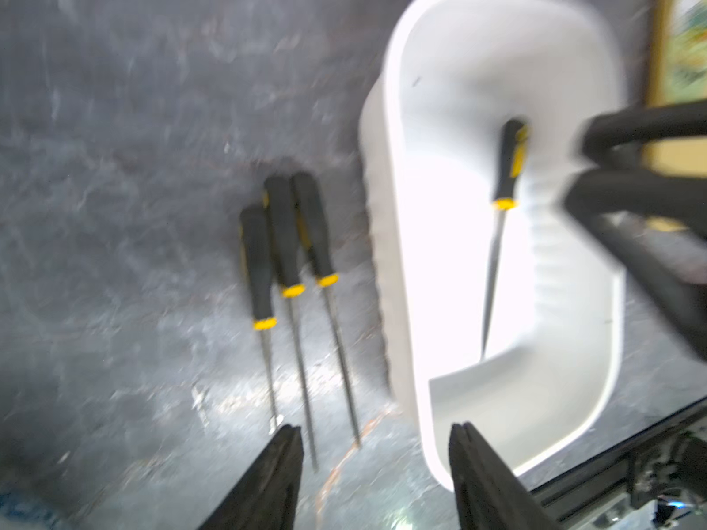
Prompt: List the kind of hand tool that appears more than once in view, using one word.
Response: Screwdrivers

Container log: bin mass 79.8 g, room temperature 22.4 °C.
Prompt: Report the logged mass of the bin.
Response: 79.8 g

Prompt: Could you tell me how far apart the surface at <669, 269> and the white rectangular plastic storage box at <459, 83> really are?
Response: Approx. 0.160 m.

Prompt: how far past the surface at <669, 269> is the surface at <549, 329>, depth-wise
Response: Approx. 0.131 m.

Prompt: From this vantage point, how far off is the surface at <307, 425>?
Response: Approx. 0.192 m.

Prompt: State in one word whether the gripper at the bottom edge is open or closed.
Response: Open

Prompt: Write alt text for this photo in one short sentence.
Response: Three screwdrivers lie on a dark, worn surface beside a white bin with another one inside.

